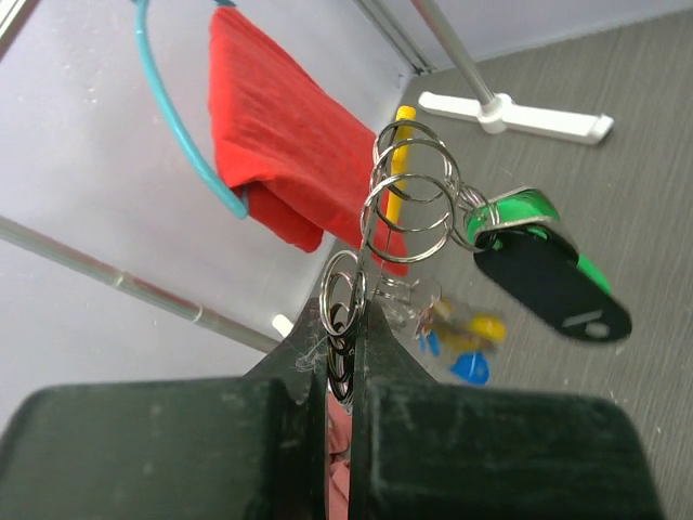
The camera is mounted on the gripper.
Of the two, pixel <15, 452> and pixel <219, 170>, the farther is pixel <219, 170>.
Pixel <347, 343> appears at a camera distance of 10.4 centimeters.
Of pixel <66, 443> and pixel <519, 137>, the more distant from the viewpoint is pixel <519, 137>.
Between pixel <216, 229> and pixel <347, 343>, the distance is 65.7 centimeters.
